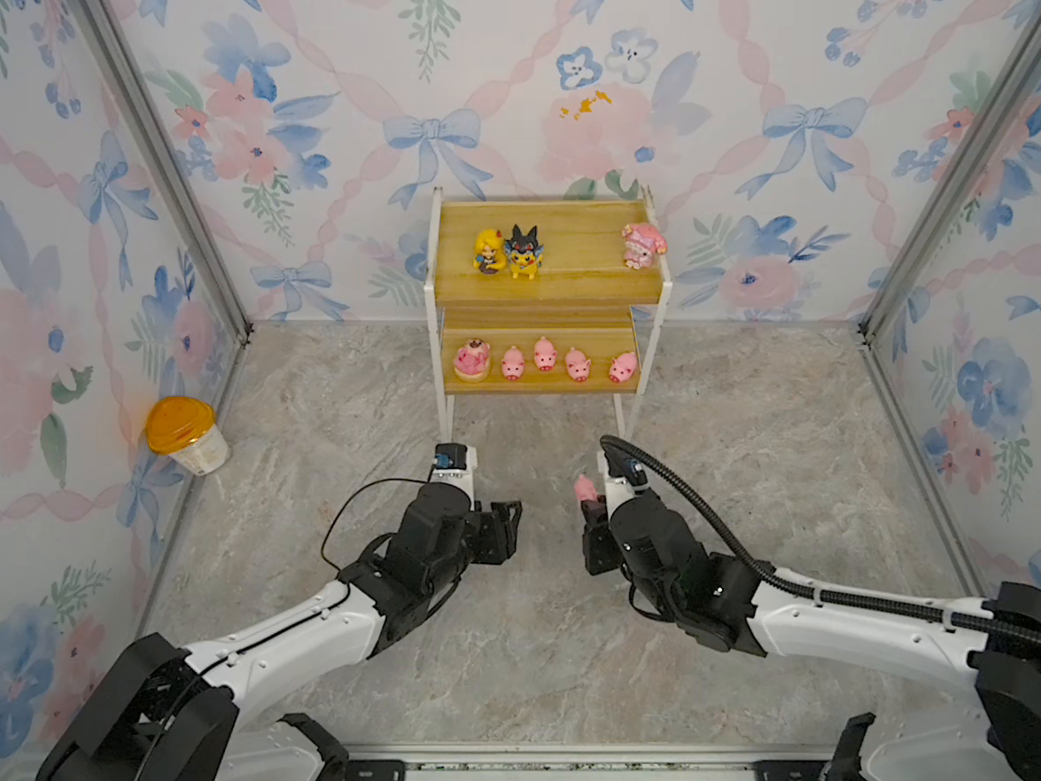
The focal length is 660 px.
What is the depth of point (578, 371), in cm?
93.2
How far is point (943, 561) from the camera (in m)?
0.959
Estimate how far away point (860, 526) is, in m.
0.981
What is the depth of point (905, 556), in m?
0.944
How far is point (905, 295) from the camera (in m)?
1.173
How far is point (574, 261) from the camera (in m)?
0.833
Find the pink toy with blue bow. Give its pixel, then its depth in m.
(643, 242), 0.788 m
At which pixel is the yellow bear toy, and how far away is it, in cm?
(491, 252), 80.2 cm
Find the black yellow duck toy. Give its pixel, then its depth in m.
(524, 252), 0.779 m
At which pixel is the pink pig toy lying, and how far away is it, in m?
(578, 367), 0.930 m
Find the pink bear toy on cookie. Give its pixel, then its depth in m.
(472, 360), 0.927 m
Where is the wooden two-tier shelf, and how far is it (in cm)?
(558, 297), 80.3 cm
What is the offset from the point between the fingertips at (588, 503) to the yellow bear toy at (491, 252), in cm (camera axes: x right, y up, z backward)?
-12.3, 31.2, 4.5
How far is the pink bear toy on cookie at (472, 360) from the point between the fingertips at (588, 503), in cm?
25.5
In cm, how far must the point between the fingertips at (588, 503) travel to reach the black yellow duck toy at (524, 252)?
32.5
